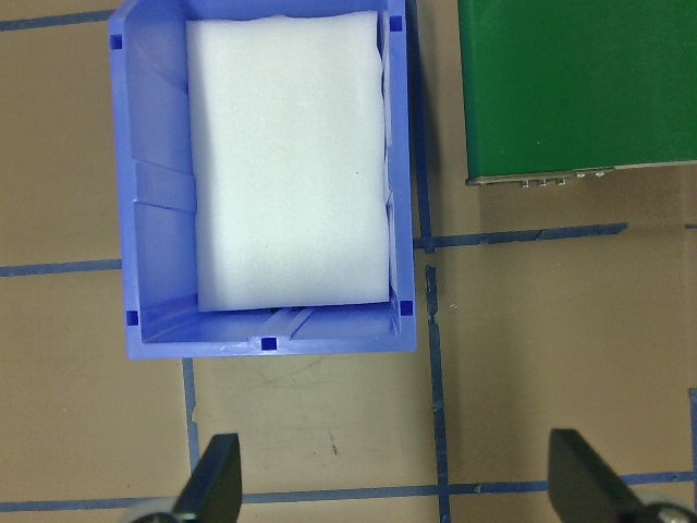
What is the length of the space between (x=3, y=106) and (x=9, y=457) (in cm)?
34.8

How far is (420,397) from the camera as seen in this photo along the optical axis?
47.8 centimetres

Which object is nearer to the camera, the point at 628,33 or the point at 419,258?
the point at 628,33

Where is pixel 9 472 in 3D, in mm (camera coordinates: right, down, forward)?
(-349, 214, 508)

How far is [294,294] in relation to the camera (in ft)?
1.471

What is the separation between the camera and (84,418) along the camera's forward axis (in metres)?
0.499

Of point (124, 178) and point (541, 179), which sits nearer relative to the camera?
point (124, 178)

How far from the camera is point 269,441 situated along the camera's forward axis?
0.490 meters

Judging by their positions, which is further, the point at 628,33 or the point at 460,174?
the point at 460,174

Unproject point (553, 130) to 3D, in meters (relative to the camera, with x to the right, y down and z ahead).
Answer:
(0.156, -0.102, 0.391)

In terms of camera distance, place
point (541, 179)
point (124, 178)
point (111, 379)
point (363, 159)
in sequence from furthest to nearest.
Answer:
point (111, 379)
point (363, 159)
point (541, 179)
point (124, 178)

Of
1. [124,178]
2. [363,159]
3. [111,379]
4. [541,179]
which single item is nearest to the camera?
[124,178]

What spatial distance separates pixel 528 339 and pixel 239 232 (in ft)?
0.929

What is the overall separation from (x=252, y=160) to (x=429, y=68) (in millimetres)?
181

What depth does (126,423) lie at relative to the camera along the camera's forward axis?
49.7 cm

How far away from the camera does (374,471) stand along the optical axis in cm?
48.6

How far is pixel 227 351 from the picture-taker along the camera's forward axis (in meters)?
0.344

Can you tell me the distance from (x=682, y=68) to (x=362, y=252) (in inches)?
11.30

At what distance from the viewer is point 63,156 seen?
481 millimetres

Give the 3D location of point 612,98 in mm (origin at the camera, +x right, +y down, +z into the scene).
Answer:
(200, -126, 387)

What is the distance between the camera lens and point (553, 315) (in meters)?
0.466

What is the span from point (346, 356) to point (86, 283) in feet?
0.861

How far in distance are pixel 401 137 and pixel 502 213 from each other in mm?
166
